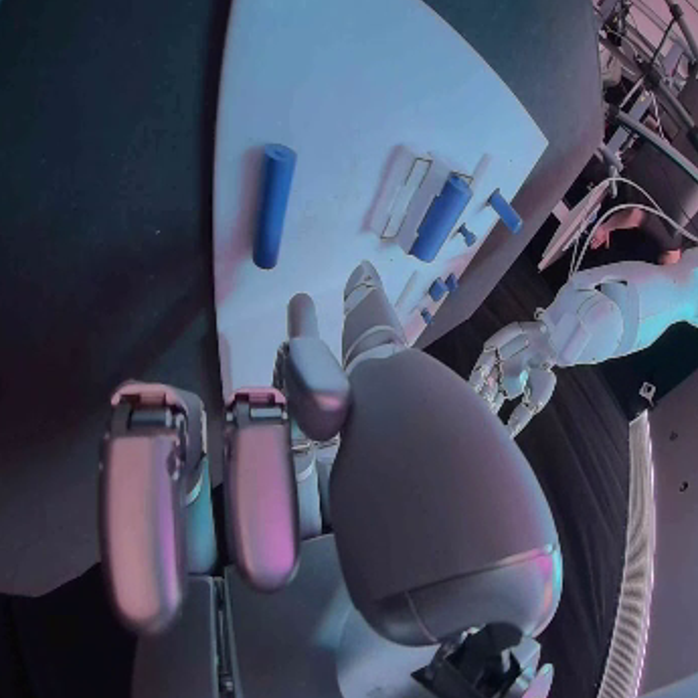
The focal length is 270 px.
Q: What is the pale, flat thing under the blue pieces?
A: A white board or tabletop.
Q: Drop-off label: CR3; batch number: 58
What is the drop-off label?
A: The drop-off label is CR3.
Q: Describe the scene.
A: A robot hand with grey, padded fingers reaches over a pale surface with several blue pieces on it. Another white robot hand is visible on the right, with cables and equipment behind it. The lighting has a pink and blue tint.
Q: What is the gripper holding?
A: Nothing that can be seen.
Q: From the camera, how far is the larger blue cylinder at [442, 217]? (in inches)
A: Looks like 7.3 in.
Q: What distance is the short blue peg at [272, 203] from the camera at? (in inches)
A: Approximately 4.3 in.
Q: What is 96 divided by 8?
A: 96 divided by 8 is 12.
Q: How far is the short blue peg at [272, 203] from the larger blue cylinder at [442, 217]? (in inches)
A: roughly 5.1 in
